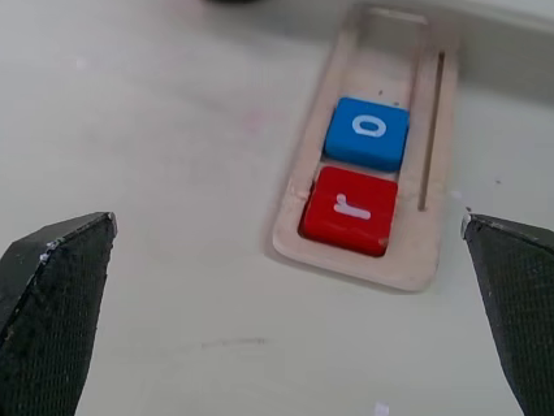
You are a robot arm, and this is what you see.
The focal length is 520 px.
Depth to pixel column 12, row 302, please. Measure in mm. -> 63 millimetres.
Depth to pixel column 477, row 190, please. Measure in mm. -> 202 millimetres.
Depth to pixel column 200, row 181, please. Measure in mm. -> 201 millimetres.
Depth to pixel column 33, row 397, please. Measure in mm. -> 65 millimetres.
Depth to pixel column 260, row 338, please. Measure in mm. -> 163 millimetres.
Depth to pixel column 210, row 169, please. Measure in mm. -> 205 millimetres.
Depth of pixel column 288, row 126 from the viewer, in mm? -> 222 millimetres.
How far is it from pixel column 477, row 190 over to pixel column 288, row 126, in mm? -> 80 millimetres.
